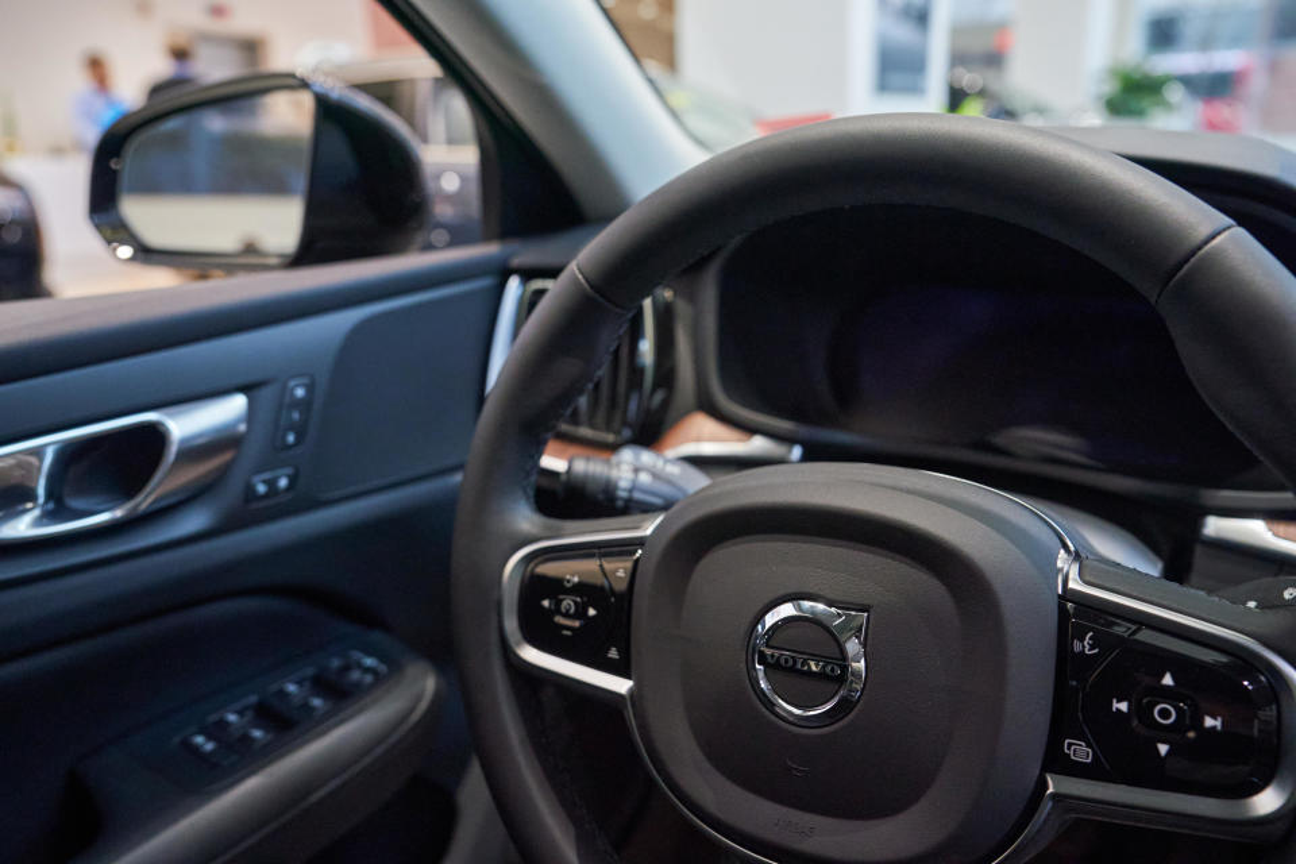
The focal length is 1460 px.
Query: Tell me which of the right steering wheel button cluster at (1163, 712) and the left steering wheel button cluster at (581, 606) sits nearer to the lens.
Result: Looks like the right steering wheel button cluster.
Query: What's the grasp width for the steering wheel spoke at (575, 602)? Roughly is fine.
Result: I'd put it at 70 mm.
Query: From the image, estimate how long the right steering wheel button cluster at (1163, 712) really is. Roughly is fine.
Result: Around 80 mm long.
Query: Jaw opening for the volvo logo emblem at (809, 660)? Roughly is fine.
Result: Just about 48 mm.
